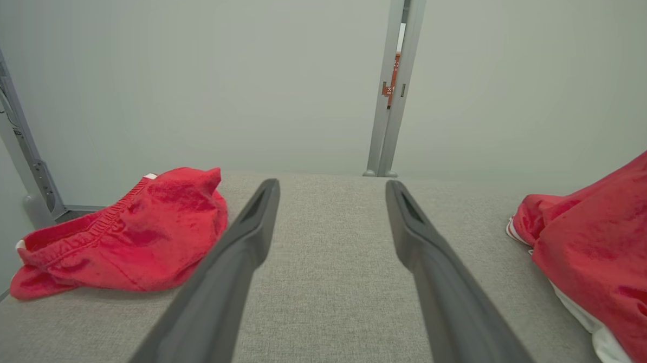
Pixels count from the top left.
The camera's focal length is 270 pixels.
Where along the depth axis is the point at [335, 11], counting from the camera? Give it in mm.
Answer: 604
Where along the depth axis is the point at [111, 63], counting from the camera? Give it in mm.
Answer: 633
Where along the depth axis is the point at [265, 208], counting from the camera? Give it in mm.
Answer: 88
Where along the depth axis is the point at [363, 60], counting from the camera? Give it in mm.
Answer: 655
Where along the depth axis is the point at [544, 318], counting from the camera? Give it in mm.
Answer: 240
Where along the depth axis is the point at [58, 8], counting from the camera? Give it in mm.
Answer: 570
